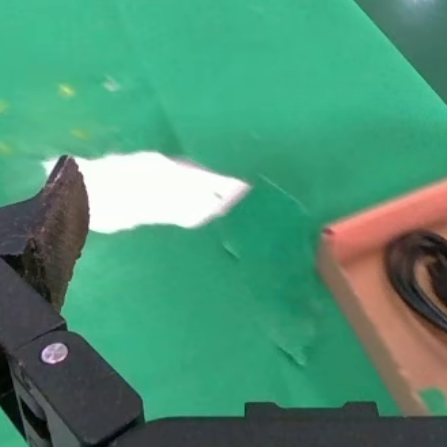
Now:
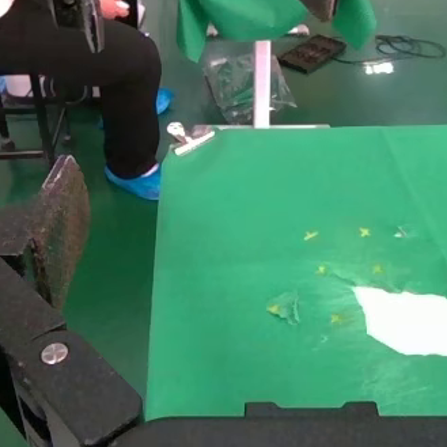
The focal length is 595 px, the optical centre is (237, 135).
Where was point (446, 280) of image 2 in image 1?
[161, 131]
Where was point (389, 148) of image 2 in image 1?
out of view
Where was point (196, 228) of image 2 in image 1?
out of view
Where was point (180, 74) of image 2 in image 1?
out of view
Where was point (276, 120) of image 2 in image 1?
out of view
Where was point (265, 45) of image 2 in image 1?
out of view
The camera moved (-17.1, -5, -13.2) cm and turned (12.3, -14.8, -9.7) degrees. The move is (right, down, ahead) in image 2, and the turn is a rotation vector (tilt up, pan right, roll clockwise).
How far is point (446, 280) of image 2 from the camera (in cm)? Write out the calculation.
Match in image 1: (161, 131)
Lens distortion: small
Corrected for the turn = (161, 131) rotated by (-12.3, 14.8, 9.7) degrees = (306, 261)
Disparity in x = 306 − 446 = -140 px
Pixels from centre = 306 − 237 = 69 px
Depth = (focal length × move right − pixels from centre × move ahead) ÷ disparity = (595 × (-17.1) − 69 × (-13.2)) ÷ (-140) = (-10174.5 − (-910.8)) ÷ (-140) = -9263.7 ÷ (-140) = 66.2 cm
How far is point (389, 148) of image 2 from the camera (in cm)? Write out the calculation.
Match in image 1: out of view, so can't triangulate
Depth ≈ 87.2 cm
